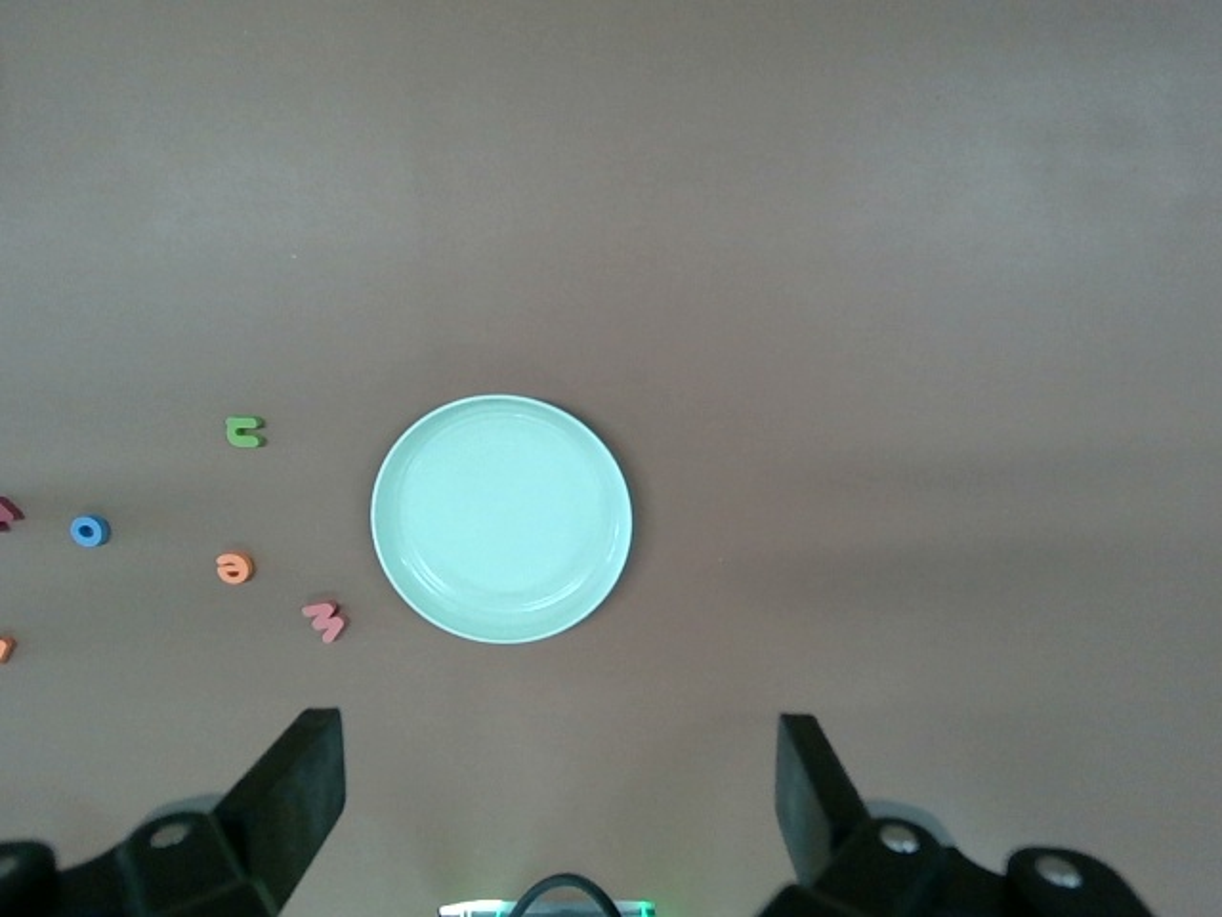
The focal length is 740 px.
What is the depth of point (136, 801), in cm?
64.7
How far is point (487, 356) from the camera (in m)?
0.562
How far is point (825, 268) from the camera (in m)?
0.547
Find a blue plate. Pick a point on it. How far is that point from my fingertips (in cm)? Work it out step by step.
Where the fingertips would meet: pixel (567, 730), depth ≈ 16.4 cm
Blue plate: pixel (503, 507), depth ≈ 58.4 cm
Ahead = object depth − fingertip depth = 58.4 − 16.4 = 42.0 cm
Right of the fingertips ≈ -7.8 cm
Down from the fingertips ≈ -2.4 cm
Straight-line distance = √(ahead² + right² + down²) = √(42.0² + (-7.8)² + (-2.4)²) = 42.8 cm
